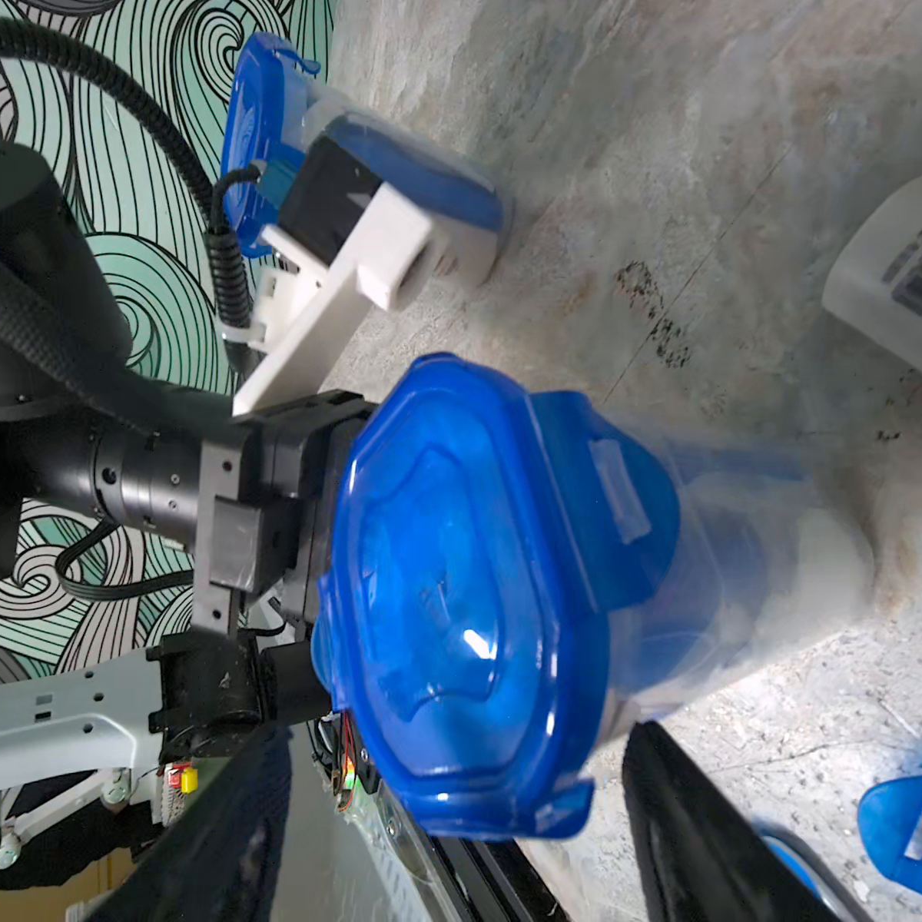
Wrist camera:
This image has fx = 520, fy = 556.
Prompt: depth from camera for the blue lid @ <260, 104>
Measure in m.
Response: ~0.233 m

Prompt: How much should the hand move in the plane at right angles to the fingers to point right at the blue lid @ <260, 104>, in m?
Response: 0.086 m to the left, 0.116 m up

